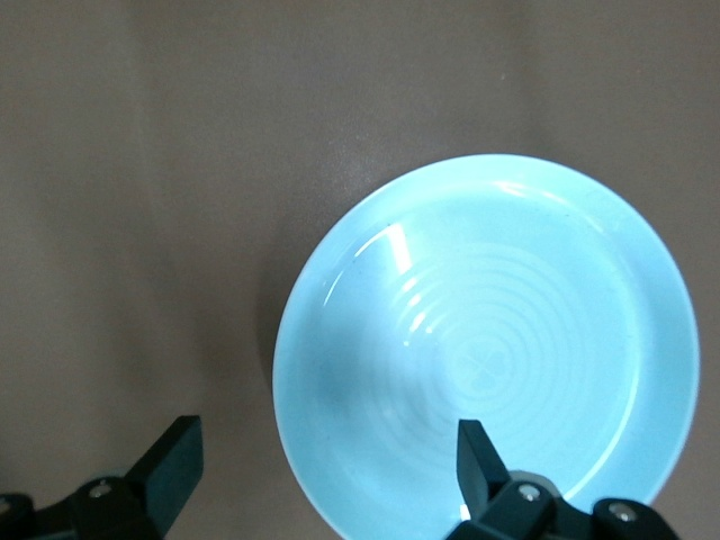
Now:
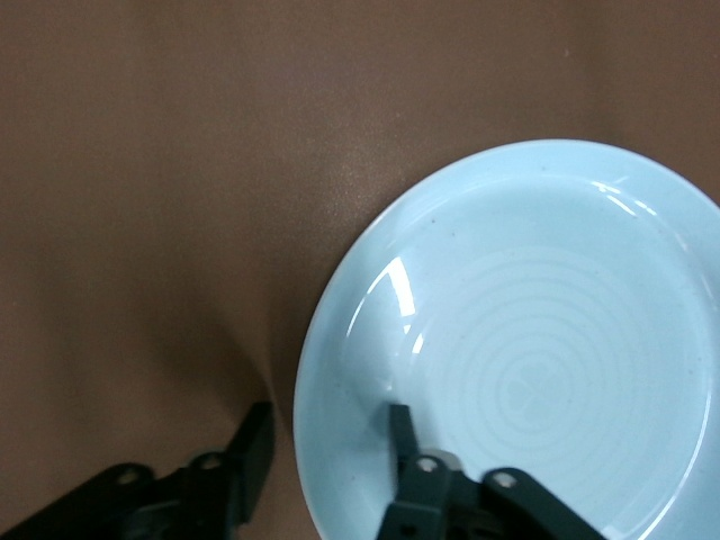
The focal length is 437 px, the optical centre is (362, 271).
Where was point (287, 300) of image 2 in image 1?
[270, 293]
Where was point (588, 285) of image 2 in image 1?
[527, 274]
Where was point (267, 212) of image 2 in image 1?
[251, 221]
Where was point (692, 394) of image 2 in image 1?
[623, 366]
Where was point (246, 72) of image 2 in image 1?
[231, 108]
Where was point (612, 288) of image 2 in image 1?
[548, 277]
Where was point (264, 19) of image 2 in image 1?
[244, 64]
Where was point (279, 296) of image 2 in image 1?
[263, 290]
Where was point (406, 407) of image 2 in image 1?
on the gripper
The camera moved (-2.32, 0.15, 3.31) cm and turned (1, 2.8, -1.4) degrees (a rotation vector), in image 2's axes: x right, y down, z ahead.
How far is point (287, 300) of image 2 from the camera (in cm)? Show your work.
Same point in image 1: (270, 293)
Lens distortion: small
Without the rotation = (270, 293) rotated by (-1, -2.8, 1.4) degrees = (247, 298)
Shift in x = 247 - 287 = -40 px
Pixels from centre = 247 - 362 = -115 px
Depth = (focal length · move right - pixels from centre · move ahead) / shift = (437 · (-2.32) - (-115) · 3.31) / (-40) = (-1013.84 - (-380.65)) / (-40) = -633.19 / (-40) = 15.8 cm
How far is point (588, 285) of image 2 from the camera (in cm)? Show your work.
Same point in image 1: (527, 274)
Lens distortion: small
Without the rotation = (527, 274) rotated by (-1, -2.8, 1.4) degrees = (503, 285)
Shift in x = 503 - 588 = -85 px
Pixels from centre = 503 - 362 = 141 px
Depth = (focal length · move right - pixels from centre · move ahead) / shift = (437 · (-2.32) - 141 · 3.31) / (-85) = (-1013.84 - 466.71) / (-85) = -1480.55 / (-85) = 17.4 cm
